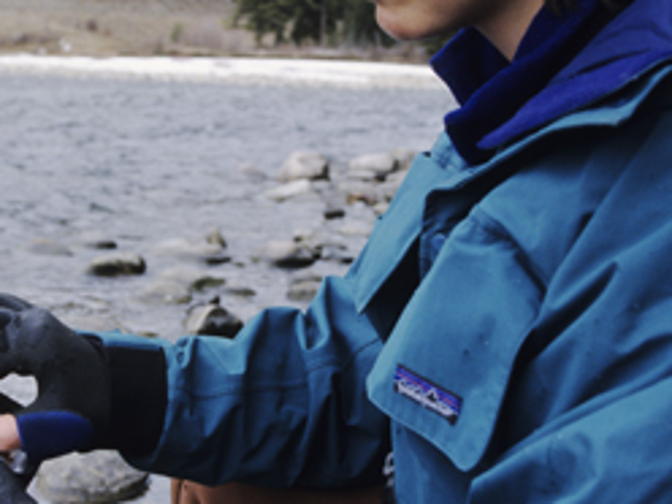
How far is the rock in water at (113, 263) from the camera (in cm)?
573.8
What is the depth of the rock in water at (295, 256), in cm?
595.3
